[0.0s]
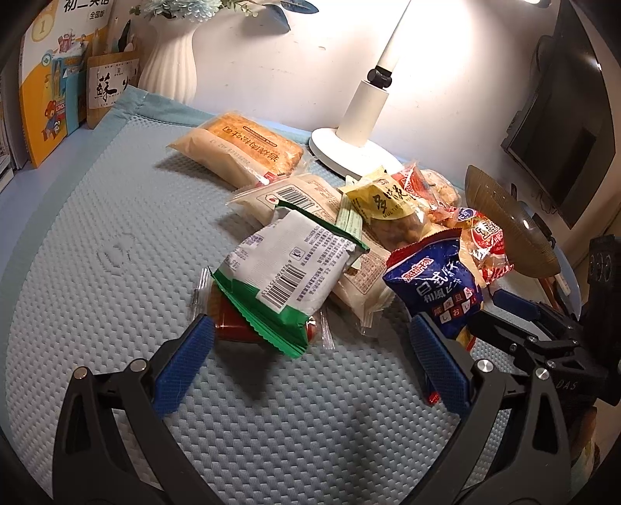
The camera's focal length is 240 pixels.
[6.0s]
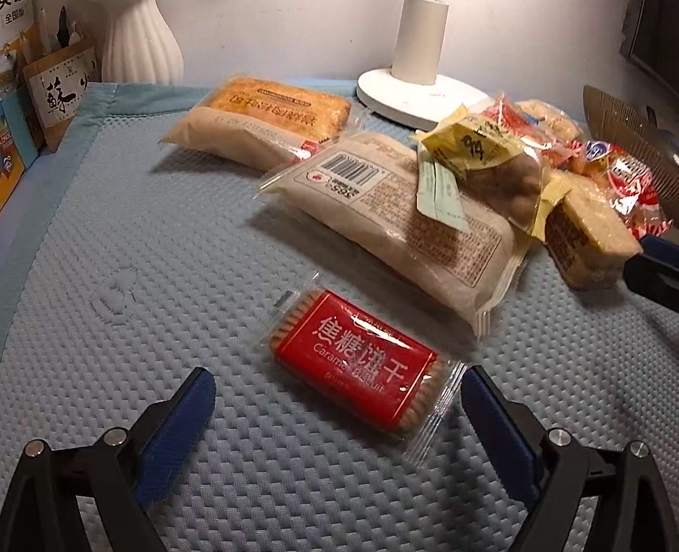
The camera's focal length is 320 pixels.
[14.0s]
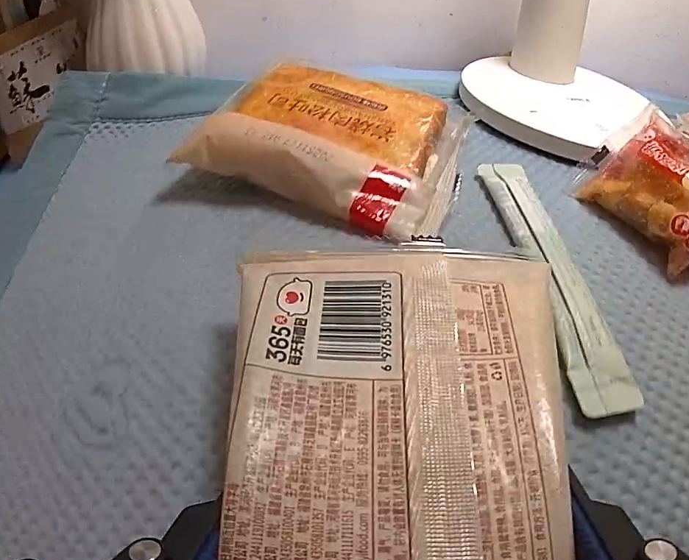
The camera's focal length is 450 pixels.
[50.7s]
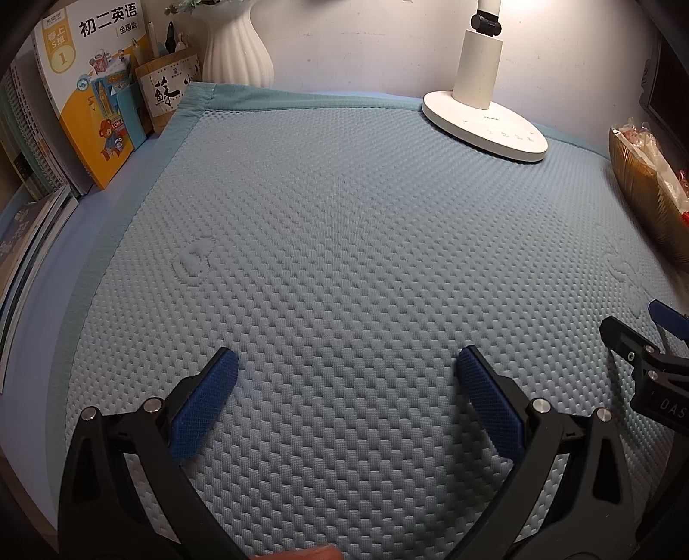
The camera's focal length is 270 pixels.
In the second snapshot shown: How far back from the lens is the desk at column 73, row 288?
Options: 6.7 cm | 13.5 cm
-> 13.5 cm
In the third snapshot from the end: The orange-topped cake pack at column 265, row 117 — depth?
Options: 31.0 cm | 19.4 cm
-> 19.4 cm
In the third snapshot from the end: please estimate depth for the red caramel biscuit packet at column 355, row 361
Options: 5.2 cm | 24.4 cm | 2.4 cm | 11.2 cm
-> 11.2 cm
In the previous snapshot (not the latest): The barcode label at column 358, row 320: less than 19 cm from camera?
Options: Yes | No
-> Yes
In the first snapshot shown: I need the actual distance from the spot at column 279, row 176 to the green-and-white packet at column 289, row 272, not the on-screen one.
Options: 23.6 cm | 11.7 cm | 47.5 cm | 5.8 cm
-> 11.7 cm
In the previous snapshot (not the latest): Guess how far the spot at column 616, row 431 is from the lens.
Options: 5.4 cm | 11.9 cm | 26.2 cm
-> 11.9 cm
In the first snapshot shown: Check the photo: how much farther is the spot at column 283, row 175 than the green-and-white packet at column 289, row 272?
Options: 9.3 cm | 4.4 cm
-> 9.3 cm
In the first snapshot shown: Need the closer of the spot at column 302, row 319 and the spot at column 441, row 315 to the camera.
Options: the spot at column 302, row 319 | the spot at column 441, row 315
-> the spot at column 302, row 319
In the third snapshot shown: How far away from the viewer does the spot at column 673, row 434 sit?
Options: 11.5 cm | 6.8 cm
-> 11.5 cm
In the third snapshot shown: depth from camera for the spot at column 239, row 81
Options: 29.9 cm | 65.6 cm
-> 29.9 cm
